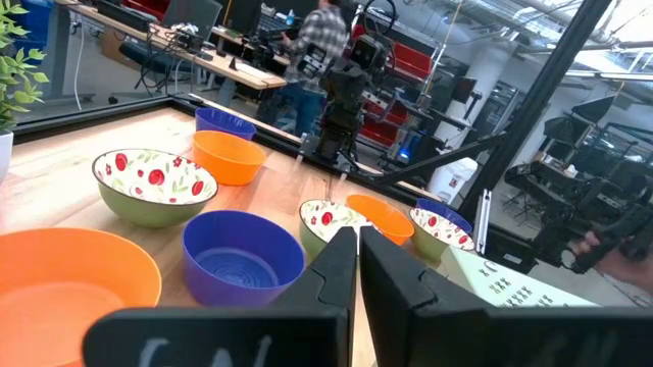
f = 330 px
Who's farther from the camera here, the point at 418,18 or the point at 502,261?
Answer:
The point at 418,18
Checking: how far is the point at 515,50 from my camera right now?
Answer:
Around 4.23 m
How far is it from the point at 502,261 over to the point at 418,18?
Answer:
Around 4.35 m
What's the range from the camera to the point at 136,285?
Answer:
Around 0.25 m
Where along the depth axis is the point at 110,96, counting from the camera?
Answer:
Around 2.74 m
What's the camera depth reading for the point at 491,77?
Answer:
Around 4.30 m
